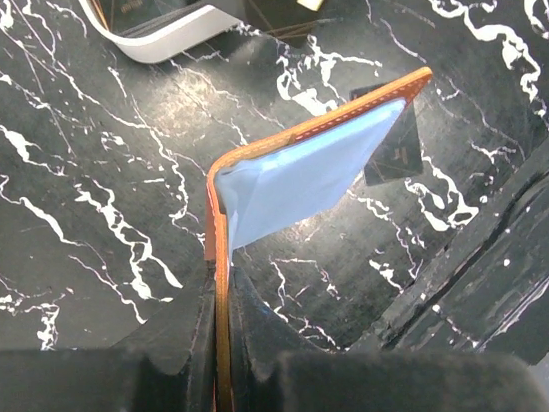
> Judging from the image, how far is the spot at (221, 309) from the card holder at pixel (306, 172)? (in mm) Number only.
58
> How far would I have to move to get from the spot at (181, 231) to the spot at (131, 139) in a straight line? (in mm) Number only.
90
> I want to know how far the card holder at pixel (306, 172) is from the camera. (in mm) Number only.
146
